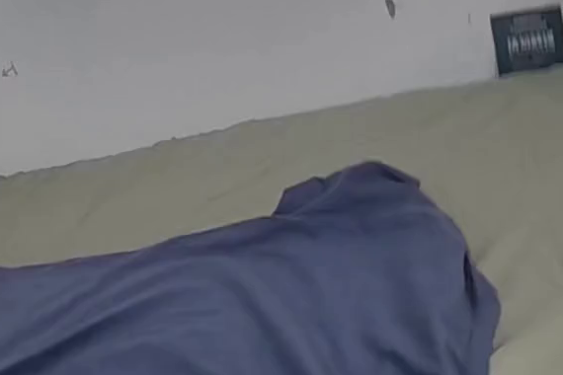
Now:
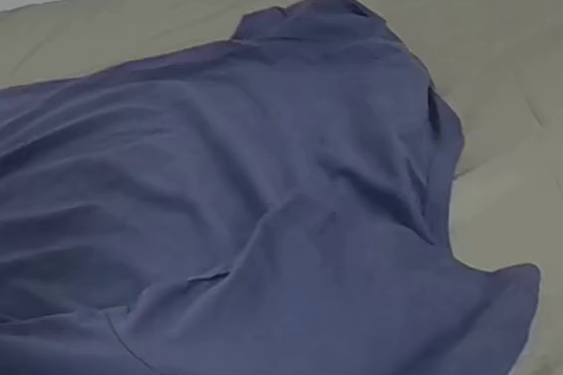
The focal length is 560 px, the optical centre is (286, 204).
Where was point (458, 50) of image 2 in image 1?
[490, 205]
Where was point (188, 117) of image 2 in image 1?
[239, 297]
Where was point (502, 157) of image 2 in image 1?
[536, 320]
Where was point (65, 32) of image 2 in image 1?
[115, 195]
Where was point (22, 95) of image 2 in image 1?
[79, 267]
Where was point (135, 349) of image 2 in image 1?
out of view
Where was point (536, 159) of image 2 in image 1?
out of view
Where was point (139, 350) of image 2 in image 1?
out of view
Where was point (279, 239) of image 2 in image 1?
out of view
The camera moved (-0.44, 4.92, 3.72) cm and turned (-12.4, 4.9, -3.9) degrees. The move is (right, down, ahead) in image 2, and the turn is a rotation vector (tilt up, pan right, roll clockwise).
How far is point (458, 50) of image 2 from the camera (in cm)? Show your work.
In image 1: (490, 205)
Lens distortion: too large to triangulate
Depth by eye ~ 57.5 cm
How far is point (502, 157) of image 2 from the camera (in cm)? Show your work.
In image 1: (536, 320)
Lens distortion: too large to triangulate
Depth by eye ~ 41.3 cm
